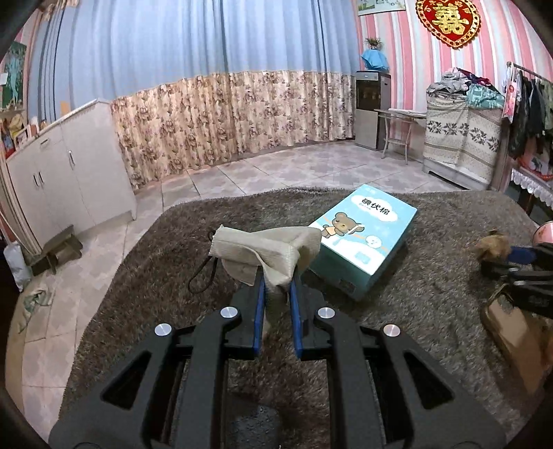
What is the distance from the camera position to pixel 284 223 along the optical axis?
0.830ft

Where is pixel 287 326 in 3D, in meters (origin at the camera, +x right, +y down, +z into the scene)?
(0.008, 0.082, 0.150)

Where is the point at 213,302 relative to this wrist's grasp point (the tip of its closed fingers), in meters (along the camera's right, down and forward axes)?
(-0.055, 0.037, 0.041)

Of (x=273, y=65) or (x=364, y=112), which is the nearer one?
(x=273, y=65)

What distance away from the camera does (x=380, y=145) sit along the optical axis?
229.3 cm

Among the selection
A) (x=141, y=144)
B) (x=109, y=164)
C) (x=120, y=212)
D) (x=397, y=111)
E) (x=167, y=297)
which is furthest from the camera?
(x=397, y=111)

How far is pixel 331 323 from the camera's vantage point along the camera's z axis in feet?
0.22

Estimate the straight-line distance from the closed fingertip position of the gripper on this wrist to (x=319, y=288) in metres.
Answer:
0.07

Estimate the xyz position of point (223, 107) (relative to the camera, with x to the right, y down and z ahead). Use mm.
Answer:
(-515, -1089, 1826)

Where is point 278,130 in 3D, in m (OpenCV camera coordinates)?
(0.021, -1.013, 2.255)

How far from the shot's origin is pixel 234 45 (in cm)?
153.6

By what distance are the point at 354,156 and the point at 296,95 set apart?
0.95 meters

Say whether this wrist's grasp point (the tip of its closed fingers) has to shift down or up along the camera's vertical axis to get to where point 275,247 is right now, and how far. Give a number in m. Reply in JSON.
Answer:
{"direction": "up", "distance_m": 0.020}

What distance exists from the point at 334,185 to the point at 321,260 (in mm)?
1458

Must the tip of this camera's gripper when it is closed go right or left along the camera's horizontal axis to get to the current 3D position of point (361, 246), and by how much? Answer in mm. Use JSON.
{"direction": "right", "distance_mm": 66}

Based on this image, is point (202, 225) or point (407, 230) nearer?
point (407, 230)

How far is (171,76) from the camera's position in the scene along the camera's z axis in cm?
142.6

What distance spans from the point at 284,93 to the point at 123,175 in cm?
179.7

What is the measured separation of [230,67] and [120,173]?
1409mm

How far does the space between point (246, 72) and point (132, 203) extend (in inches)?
63.82

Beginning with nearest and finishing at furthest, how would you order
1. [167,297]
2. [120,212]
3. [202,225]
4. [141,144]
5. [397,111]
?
1. [167,297]
2. [202,225]
3. [120,212]
4. [141,144]
5. [397,111]

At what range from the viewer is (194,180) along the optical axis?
183.5 cm

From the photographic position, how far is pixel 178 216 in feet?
0.92

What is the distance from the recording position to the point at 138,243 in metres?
0.24

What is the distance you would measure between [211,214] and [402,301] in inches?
9.62

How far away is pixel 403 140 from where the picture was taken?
6.858 feet

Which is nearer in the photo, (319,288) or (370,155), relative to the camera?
(319,288)
